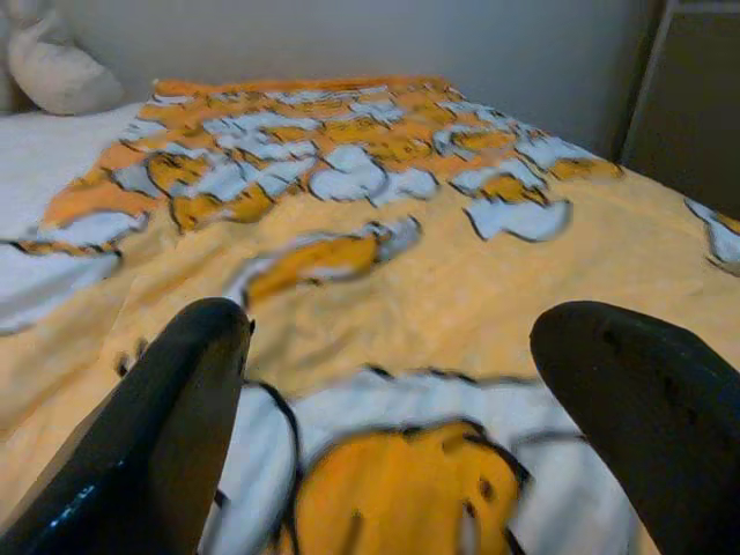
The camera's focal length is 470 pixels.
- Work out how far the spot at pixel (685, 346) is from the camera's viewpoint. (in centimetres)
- Approx. 7.1 centimetres.
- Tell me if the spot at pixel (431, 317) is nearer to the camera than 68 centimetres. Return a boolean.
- True
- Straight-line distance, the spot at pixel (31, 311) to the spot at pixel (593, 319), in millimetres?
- Approx. 433 millimetres.
